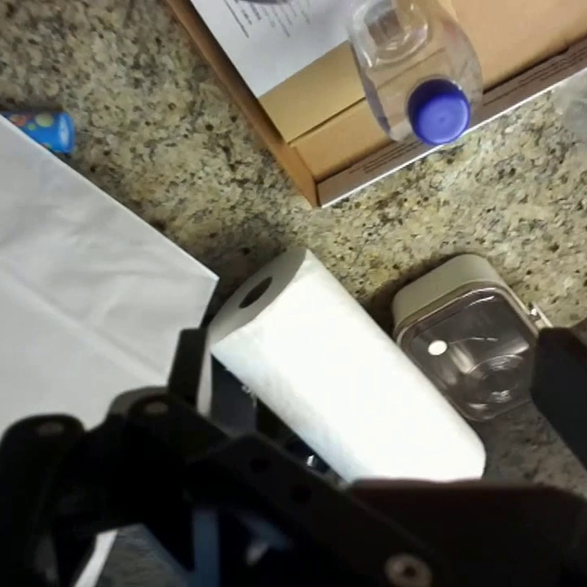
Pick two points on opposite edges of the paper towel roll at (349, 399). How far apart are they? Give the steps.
Actual size ~ 12.8 cm
Edge pixels: (305, 441), (402, 352)
Apparent size = sqrt((402 - 305)**2 + (441 - 352)**2) = 132 px
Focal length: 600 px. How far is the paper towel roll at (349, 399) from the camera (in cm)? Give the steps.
Depth = focal length * actual size / apparent size = 600 * 12.8 / 132 = 58.2 cm
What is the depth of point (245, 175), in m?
0.562
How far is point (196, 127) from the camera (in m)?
0.532
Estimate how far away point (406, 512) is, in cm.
9.0
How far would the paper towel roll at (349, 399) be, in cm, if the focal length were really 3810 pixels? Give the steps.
Depth = focal length * actual size / apparent size = 3810 * 12.8 / 132 = 369.5 cm
